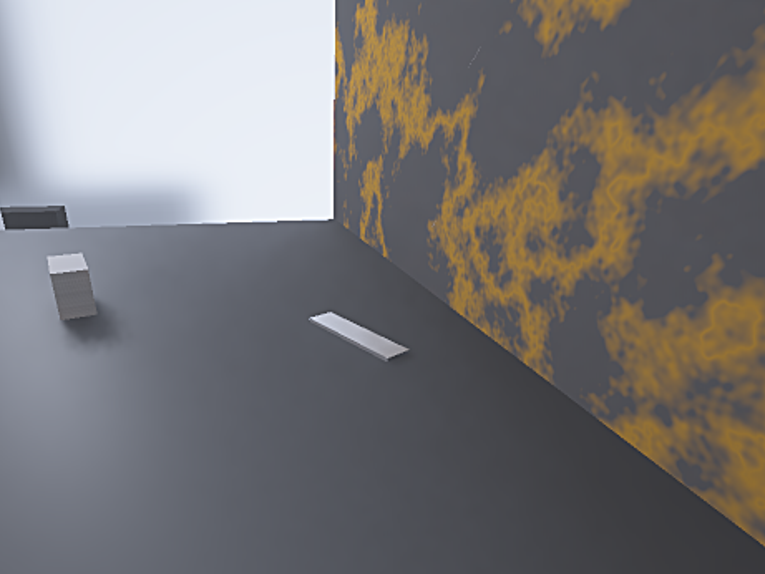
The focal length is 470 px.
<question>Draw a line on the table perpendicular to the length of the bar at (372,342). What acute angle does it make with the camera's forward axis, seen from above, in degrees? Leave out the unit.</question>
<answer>46</answer>
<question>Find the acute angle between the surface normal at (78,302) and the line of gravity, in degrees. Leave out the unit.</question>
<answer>90</answer>
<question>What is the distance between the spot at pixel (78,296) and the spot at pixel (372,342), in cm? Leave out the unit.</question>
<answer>26.1</answer>
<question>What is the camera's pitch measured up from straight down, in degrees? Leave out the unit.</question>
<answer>72</answer>
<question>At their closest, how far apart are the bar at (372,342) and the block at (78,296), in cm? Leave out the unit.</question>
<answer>19.3</answer>
